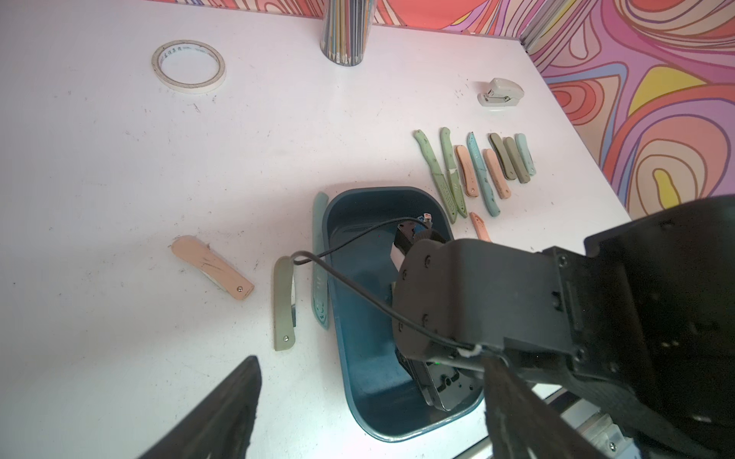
does the spot at pixel (548,187) sit further than 8.3 inches away from the lens Answer: yes
i need the depth for the spot at pixel (335,396) Answer: Looks like 11.1 inches.
depth from camera for the spot at pixel (508,171) Answer: That's 19.0 inches.
Give the depth of the spot at pixel (355,328) relative to the camera. Answer: Maybe 12.2 inches.
Tell me if the spot at pixel (149,127) is beyond 29 inches from the camera. Answer: no
Calculate the distance from the spot at pixel (149,127) to the spot at pixel (351,176). Answer: Straight line: 10.7 inches.
please estimate depth for the spot at pixel (275,153) Answer: 14.6 inches.
Guess how far the spot at pixel (351,176) is from the lens. Answer: Approximately 15.4 inches.
